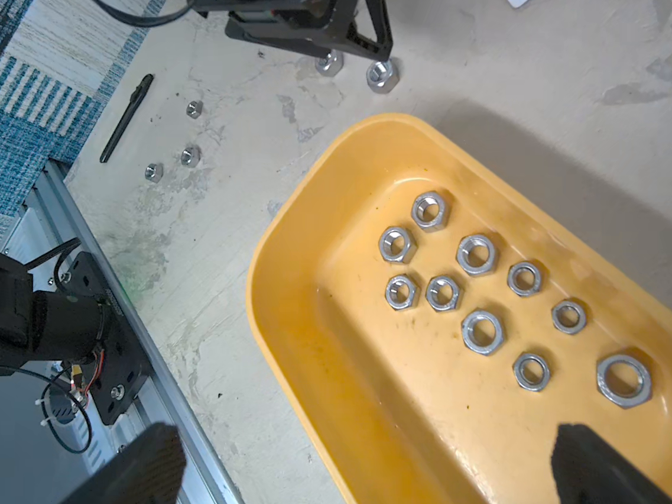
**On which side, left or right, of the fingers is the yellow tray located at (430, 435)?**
right

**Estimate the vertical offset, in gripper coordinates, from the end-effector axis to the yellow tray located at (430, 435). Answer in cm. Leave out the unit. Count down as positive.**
13.5

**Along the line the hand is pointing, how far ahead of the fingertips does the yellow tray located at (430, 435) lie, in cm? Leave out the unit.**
10.7

